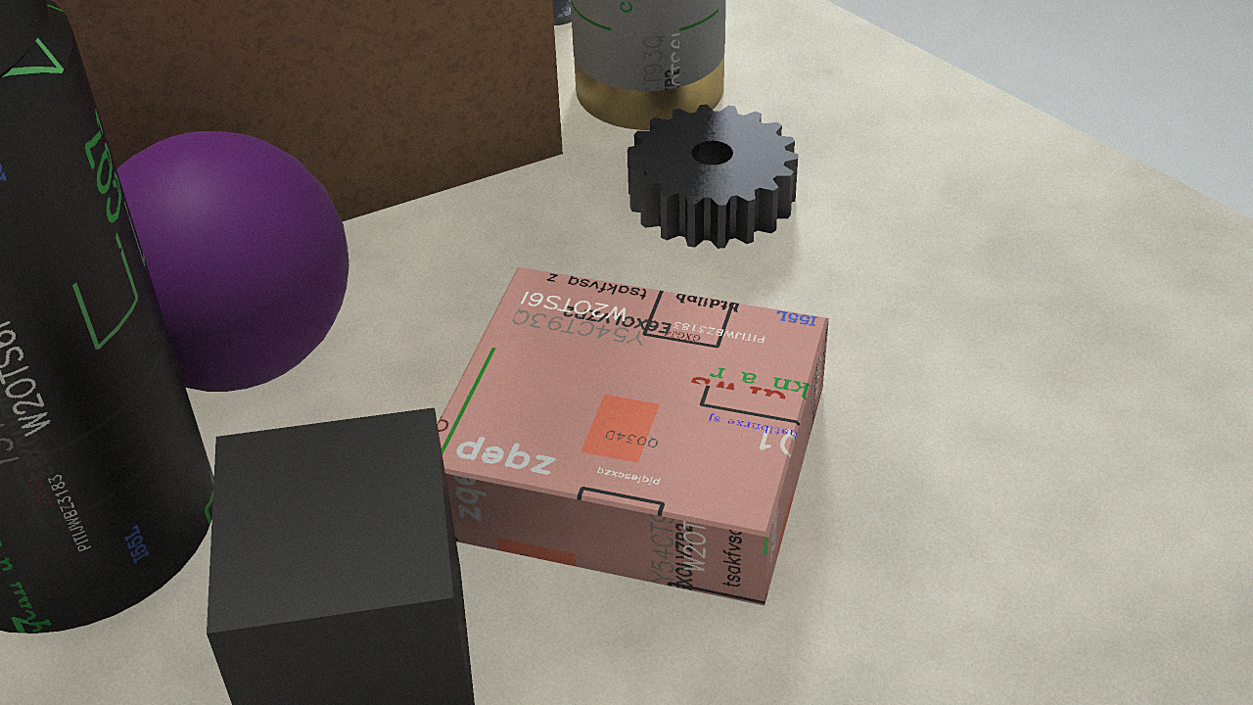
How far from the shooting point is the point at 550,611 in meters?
0.354

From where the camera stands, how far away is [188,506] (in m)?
0.355

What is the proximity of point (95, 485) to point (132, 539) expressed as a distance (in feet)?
0.069

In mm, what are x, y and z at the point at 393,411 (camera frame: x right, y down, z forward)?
(-62, 16, 403)

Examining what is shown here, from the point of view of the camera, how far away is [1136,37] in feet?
5.564

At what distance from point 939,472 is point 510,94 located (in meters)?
0.176

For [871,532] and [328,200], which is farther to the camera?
[328,200]

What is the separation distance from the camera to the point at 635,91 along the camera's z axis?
0.484 metres

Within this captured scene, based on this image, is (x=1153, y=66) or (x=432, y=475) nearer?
(x=432, y=475)

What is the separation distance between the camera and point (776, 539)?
1.162 feet

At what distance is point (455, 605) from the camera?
0.973ft

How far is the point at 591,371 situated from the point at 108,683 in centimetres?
13.3

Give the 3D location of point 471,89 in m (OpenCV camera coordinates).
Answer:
(-0.046, -0.078, 0.454)

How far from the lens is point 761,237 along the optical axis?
45.2 centimetres

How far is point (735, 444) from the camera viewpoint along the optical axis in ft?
1.167

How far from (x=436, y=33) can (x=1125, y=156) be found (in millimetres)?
216
